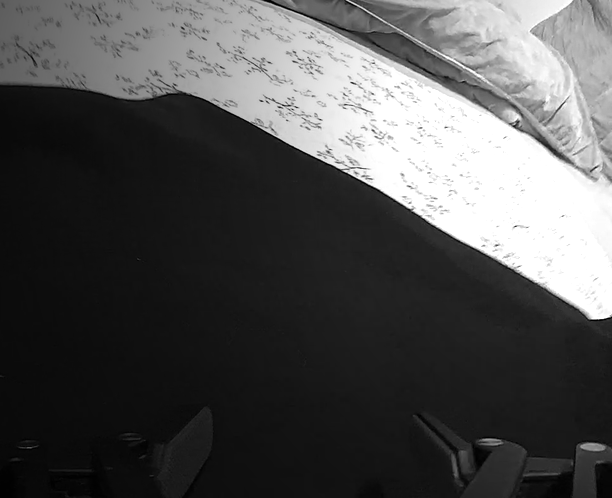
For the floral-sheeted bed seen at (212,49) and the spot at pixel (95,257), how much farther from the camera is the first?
20.5 cm
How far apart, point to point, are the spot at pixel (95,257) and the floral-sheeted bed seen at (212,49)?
26.7 cm
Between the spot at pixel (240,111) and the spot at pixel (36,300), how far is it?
19.8 cm
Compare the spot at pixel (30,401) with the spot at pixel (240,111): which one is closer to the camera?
The spot at pixel (30,401)
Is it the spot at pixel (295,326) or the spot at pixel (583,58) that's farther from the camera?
The spot at pixel (583,58)
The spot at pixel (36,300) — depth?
13.5 cm
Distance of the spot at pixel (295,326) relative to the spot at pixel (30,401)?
10.3 cm
